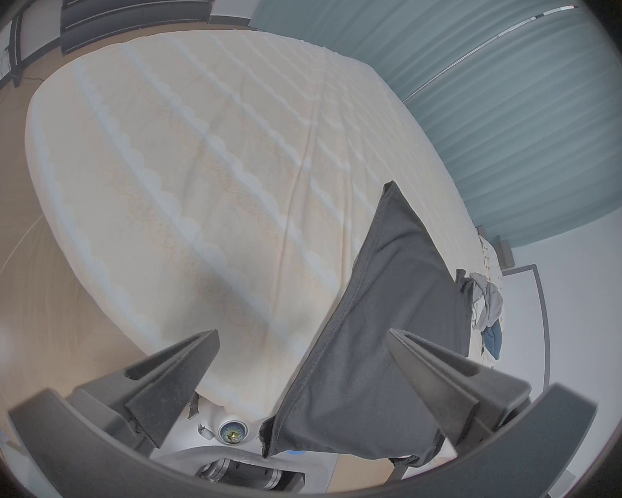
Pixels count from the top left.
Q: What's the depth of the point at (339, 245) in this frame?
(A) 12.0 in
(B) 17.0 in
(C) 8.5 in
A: C
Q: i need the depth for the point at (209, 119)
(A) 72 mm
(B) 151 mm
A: B
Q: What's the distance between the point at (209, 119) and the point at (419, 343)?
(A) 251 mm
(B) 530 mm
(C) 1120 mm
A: A
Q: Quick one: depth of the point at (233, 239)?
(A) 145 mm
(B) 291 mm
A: A
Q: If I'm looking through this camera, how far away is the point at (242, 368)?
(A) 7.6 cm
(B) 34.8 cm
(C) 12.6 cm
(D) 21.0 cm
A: C
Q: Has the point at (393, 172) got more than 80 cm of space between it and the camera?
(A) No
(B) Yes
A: A
